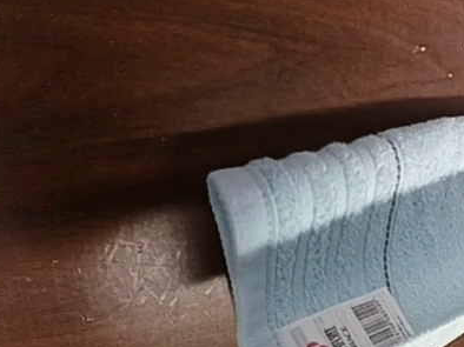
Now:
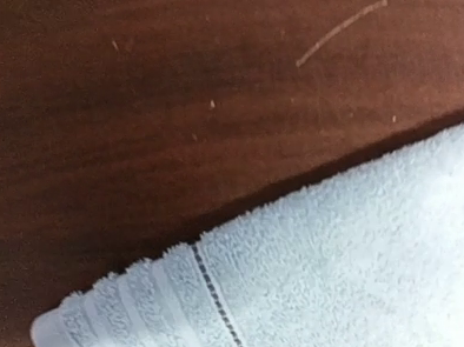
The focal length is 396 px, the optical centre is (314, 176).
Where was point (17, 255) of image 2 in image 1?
[172, 18]
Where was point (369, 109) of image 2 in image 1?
out of view
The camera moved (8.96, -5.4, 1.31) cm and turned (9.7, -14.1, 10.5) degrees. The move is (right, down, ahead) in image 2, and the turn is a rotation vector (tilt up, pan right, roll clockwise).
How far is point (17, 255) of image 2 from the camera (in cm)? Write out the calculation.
Match in image 1: (172, 18)
Lens distortion: too large to triangulate
Estimated depth ≈ 11.9 cm
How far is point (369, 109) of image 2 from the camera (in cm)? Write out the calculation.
Match in image 1: out of view, so can't triangulate
Estimated depth ≈ 16.5 cm
